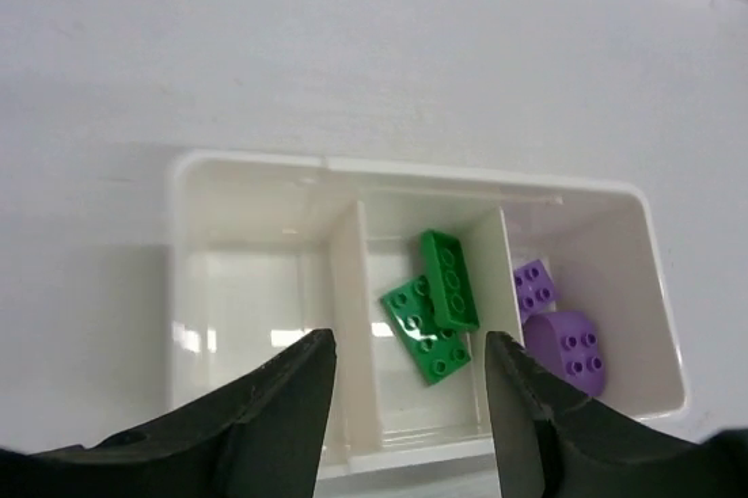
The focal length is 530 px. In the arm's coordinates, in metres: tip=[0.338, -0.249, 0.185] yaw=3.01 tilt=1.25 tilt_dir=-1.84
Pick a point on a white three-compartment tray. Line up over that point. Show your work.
White three-compartment tray: at (291, 246)
Going straight down, the gripper lands at: (307, 406)
Offset right in the picture ≈ -0.019 m
Offset up in the picture ≈ 0.094 m
Picture right, in the arm's axes = (cos(yaw), sin(yaw)) = (cos(3.01), sin(3.01)) = (-0.991, 0.131)
Picture up, in the arm's axes = (-sin(yaw), cos(yaw)) = (-0.131, -0.991)
Move = offset right × picture right + offset up × picture up = -0.019 × (-0.991, 0.131) + 0.094 × (-0.131, -0.991) = (0.007, -0.096) m
New position = tip + move = (0.338, -0.249) + (0.007, -0.096) = (0.345, -0.345) m
Length of the move = √(0.007² + (-0.096)²) = 0.096 m
Lined up before moving (within 0.02 m)? 0.096 ≥ 0.02, so no
